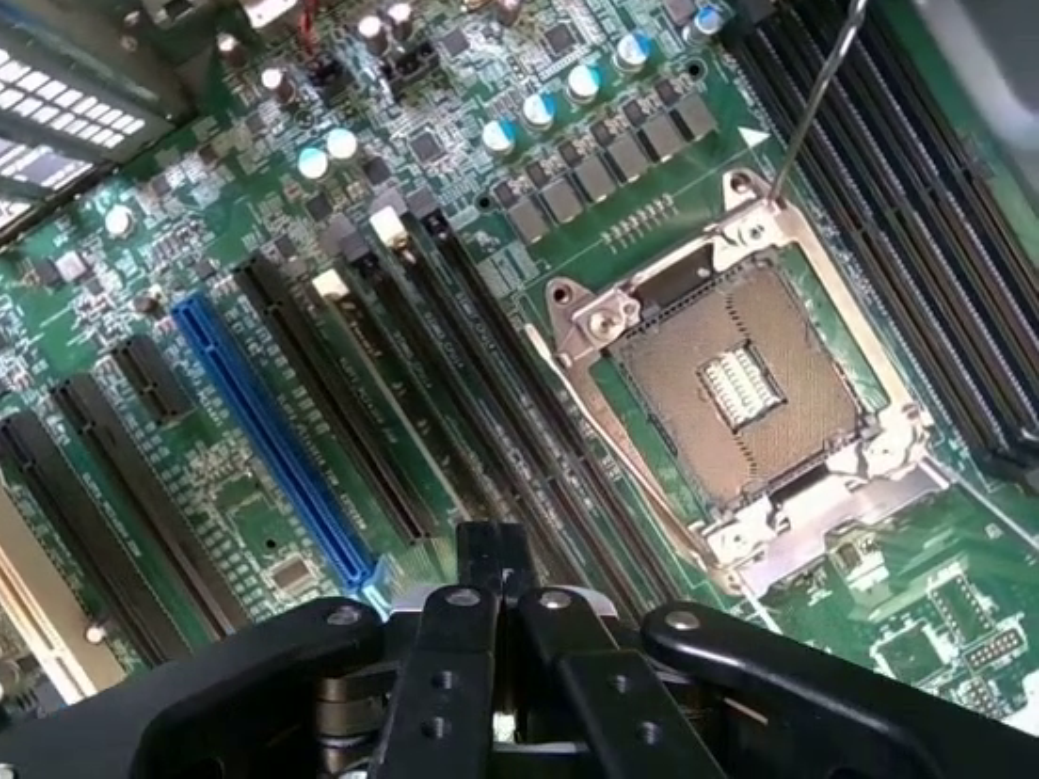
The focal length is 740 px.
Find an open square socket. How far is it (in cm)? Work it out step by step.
Location: (748, 373)
Endpoints: (661, 258), (828, 535)
Size in the image = sqrt((828 - 661)^2 + (535 - 258)^2) = 323 px
Actual size: about 8.5 cm
Distance = focal length * actual size / size in the image = 740 * 8.5 / 323 = 19.5 cm
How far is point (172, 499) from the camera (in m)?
0.212
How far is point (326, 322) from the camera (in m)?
0.207
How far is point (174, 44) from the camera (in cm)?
19.5
